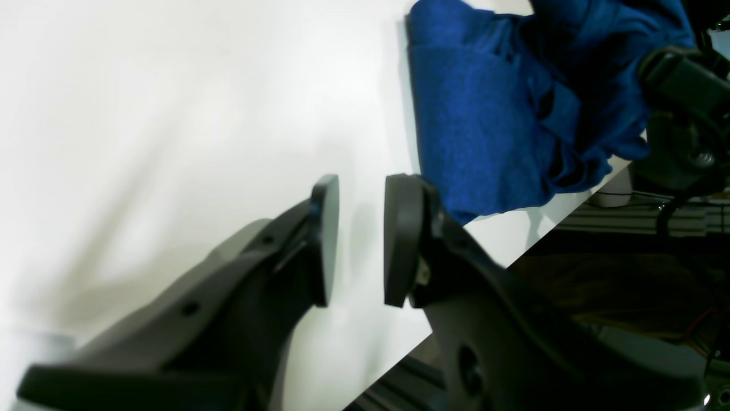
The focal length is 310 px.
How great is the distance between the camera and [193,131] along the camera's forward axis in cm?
12.7

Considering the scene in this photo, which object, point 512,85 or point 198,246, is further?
point 512,85

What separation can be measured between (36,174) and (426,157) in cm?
17.9

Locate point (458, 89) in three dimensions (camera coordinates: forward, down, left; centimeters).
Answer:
(19.9, -7.7, -5.6)

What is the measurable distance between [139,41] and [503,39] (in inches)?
8.63

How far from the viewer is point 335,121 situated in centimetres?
16.7

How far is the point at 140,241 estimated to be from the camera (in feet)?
0.38

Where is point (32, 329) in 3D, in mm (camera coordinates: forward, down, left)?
(99, 39, 111)

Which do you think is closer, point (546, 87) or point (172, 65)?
point (172, 65)

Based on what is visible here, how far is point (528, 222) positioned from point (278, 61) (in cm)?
25.5

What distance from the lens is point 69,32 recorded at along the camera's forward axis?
0.341 feet

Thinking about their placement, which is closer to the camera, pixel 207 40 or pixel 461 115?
pixel 207 40

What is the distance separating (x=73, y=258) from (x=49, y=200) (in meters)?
0.02

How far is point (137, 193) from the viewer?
0.12 meters

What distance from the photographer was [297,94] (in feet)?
0.51

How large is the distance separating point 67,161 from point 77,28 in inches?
1.83

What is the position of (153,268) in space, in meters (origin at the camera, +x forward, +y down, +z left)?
(0.119, 0.023, 0.084)

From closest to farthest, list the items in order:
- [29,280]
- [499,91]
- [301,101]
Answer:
[29,280], [301,101], [499,91]

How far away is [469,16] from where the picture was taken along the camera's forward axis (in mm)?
210

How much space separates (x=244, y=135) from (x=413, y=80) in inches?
4.59

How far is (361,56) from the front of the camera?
0.18 m

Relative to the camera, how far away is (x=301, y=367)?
155 mm

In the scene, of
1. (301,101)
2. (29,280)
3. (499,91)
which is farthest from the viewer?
(499,91)
